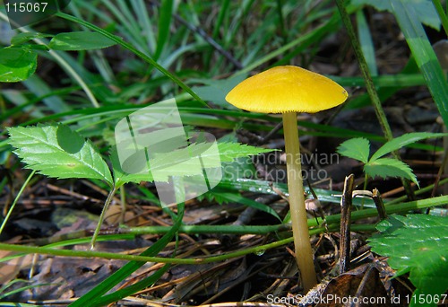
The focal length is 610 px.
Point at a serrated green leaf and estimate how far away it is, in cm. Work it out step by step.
Location: (185, 161)
Endpoints: (115, 175), (272, 150)
Size in pixels = sqrt((272 - 115)^2 + (175 - 150)^2) = 159 px
Real size: about 5.4 cm
Distance = focal length * real size / size in pixels = 610 * 5.4 / 159 = 20.7 cm
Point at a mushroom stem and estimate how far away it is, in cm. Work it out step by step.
Location: (297, 202)
Endpoints: (288, 112), (306, 292)
Size in pixels = sqrt((306 - 288)^2 + (292 - 112)^2) = 181 px
Real size: about 6.3 cm
Distance = focal length * real size / size in pixels = 610 * 6.3 / 181 = 21.2 cm
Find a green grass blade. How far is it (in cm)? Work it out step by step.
Location: (134, 52)
Endpoints: (57, 13), (206, 104)
Size in pixels = sqrt((206 - 57)^2 + (104 - 13)^2) = 175 px
Real size: about 6.2 cm
Distance = focal length * real size / size in pixels = 610 * 6.2 / 175 = 21.6 cm
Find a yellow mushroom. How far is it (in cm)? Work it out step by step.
Location: (290, 101)
Endpoints: (283, 67), (308, 288)
Size in pixels = sqrt((308 - 283)^2 + (288 - 67)^2) = 222 px
Real size: about 7.2 cm
Distance = focal length * real size / size in pixels = 610 * 7.2 / 222 = 19.8 cm
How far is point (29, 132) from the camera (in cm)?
21.8
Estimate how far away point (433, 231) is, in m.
0.194
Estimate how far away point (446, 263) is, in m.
0.181
